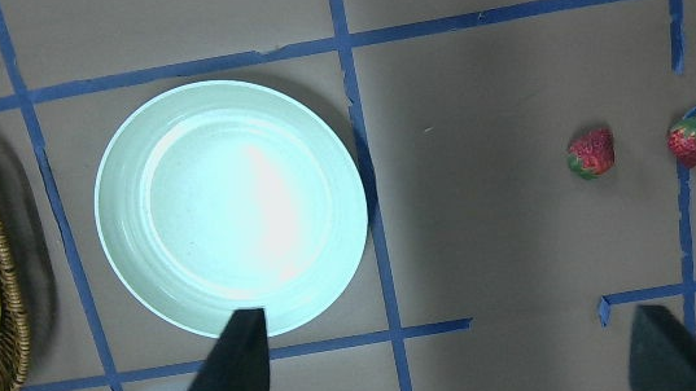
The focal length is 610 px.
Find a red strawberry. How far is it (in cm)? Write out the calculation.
Location: (591, 156)
Opposite edges: (571, 167), (612, 143)
Apparent size = √((612 - 571)² + (167 - 143)²) = 48 px
Actual size ≈ 3.4 cm
Distance from the camera = focal length × actual size / apparent size = 610 × 3.4 / 48 = 43.2 cm
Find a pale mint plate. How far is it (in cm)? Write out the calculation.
Location: (231, 197)
Opposite edges: (95, 211), (366, 205)
Apparent size = √((366 - 95)² + (211 - 205)²) = 271 px
Actual size ≈ 19.6 cm
Distance from the camera = focal length × actual size / apparent size = 610 × 19.6 / 271 = 44.1 cm
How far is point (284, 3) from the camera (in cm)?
42.5
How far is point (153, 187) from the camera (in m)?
0.451
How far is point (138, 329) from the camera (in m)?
0.490
